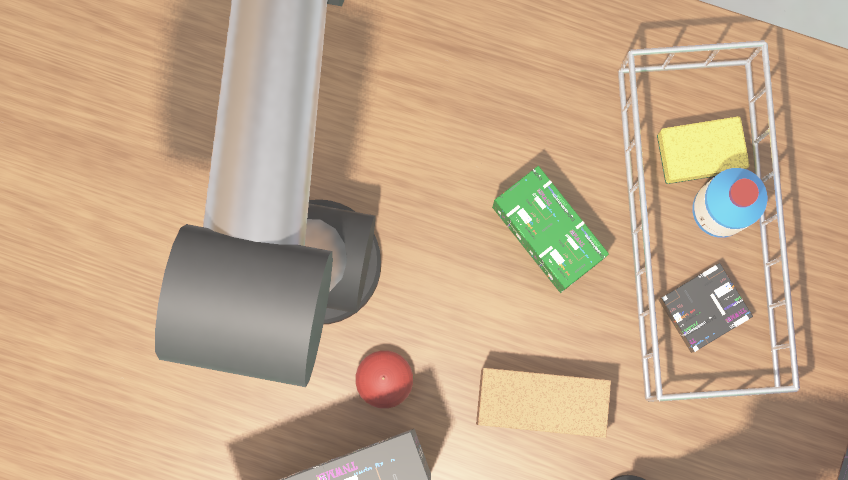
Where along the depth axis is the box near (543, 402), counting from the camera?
The camera is separated from the box near (543, 402) by 1.76 meters.

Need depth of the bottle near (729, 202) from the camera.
The photo places the bottle near (729, 202) at a depth of 1.75 meters.

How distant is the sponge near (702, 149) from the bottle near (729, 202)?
The straight-line distance between the bottle near (729, 202) and the sponge near (702, 149) is 0.11 meters.

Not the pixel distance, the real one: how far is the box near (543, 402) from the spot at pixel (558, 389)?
As the crow flies, the box near (543, 402) to the spot at pixel (558, 389) is 0.02 meters.

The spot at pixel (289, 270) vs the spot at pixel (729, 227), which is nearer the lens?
Of the spot at pixel (289, 270) and the spot at pixel (729, 227), the lower depth value goes to the spot at pixel (289, 270).

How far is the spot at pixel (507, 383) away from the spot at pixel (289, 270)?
distance from the spot at pixel (507, 383) to the spot at pixel (289, 270) is roughly 0.59 meters

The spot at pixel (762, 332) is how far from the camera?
The spot at pixel (762, 332) sits 1.85 meters from the camera.

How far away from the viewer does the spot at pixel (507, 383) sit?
Looking through the camera, the spot at pixel (507, 383) is about 1.76 meters away.

